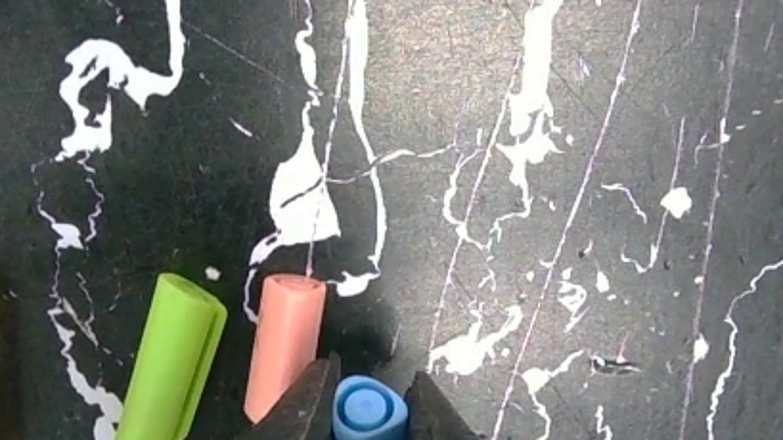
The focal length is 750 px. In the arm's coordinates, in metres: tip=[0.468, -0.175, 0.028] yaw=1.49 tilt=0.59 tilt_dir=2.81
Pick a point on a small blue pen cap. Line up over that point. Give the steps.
Small blue pen cap: at (368, 429)
Where the gripper would land: (371, 379)
Offset right in the image ≈ -0.004 m
Offset up in the image ≈ 0.003 m
Image right, in the arm's axes = (cos(yaw), sin(yaw)) = (cos(1.49), sin(1.49)) = (0.081, 0.997)
Image up, in the arm's axes = (-sin(yaw), cos(yaw)) = (-0.997, 0.081)
Move = offset right * image right + offset up * image up = -0.004 * (0.081, 0.997) + 0.003 * (-0.997, 0.081) = (-0.003, -0.004) m
Target = tip + move = (0.468, -0.175) + (-0.003, -0.004) = (0.465, -0.179) m
Length of the move = sqrt((-0.003)^2 + (-0.004)^2) = 0.005 m
Lined up to begin with (within 0.02 m)? 0.005 < 0.02, so yes
